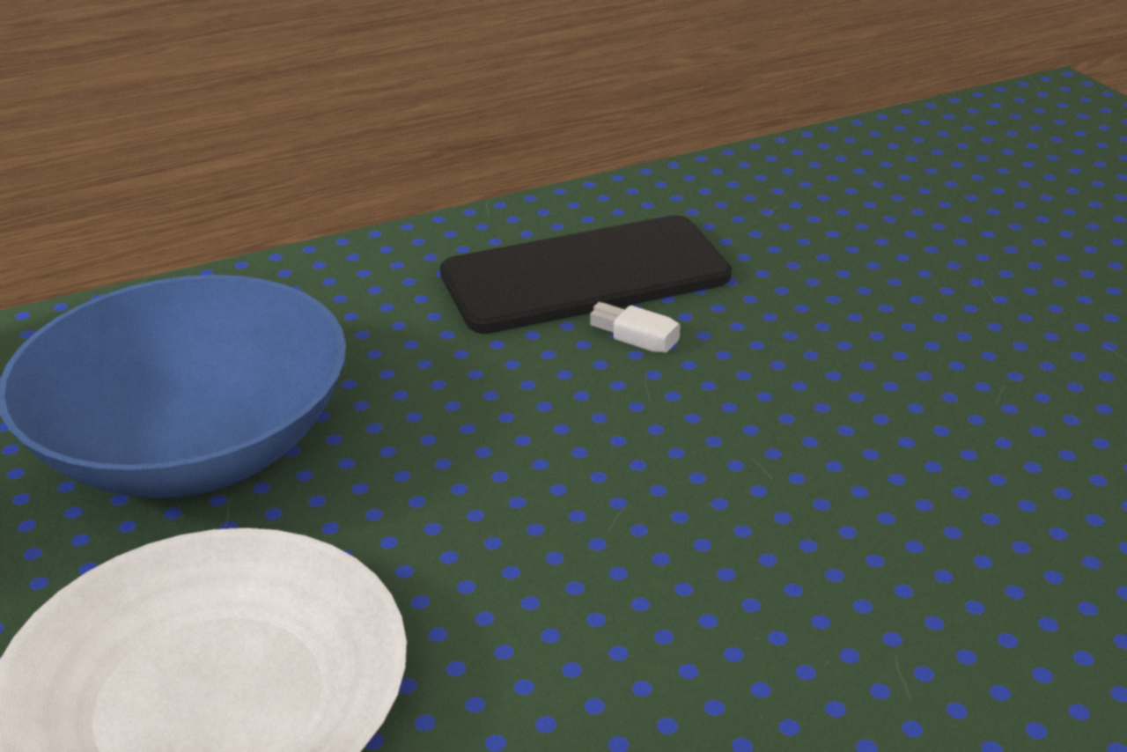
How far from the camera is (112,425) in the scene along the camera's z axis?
0.612 m

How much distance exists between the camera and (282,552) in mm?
523

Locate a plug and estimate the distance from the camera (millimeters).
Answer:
[637,327], 658 millimeters

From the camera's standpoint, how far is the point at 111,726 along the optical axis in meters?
0.473

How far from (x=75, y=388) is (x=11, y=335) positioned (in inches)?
3.75

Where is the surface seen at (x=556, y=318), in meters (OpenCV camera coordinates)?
(-0.003, -0.029, 0.683)

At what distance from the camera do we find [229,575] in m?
0.521

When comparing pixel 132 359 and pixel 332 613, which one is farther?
pixel 132 359

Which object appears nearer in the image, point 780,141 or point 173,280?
point 173,280

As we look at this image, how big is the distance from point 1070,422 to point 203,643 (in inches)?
14.97

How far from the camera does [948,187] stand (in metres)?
0.793

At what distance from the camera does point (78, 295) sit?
713mm

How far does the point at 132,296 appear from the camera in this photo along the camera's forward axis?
63.3 cm

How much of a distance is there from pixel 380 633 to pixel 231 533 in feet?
0.266

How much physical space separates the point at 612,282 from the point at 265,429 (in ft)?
0.637

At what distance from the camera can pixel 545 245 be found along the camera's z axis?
2.396ft

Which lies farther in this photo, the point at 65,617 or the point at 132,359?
the point at 132,359

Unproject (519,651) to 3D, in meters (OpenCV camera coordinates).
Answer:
(-0.016, 0.101, 0.504)
